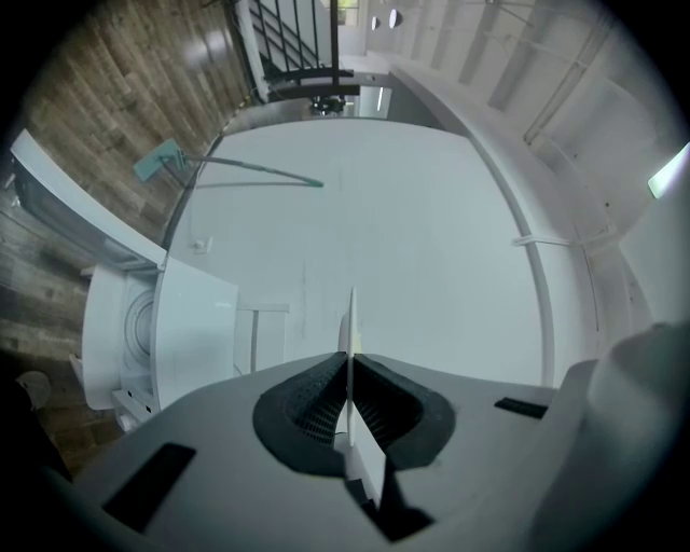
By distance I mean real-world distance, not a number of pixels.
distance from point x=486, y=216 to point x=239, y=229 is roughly one hundred twenty-four centimetres
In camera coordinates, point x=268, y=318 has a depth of fifty-three centimetres.
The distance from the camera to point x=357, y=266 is sixty-one centimetres.
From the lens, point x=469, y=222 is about sixty-seven centimetres away.
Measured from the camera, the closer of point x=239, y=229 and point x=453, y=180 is point x=239, y=229.
